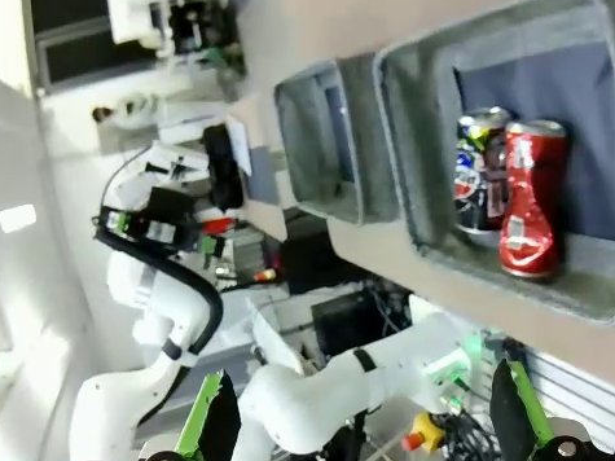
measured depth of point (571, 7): 28 centimeters
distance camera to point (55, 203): 547 centimeters
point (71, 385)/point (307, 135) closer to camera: point (307, 135)
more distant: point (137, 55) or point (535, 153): point (137, 55)
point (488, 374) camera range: 77 centimeters
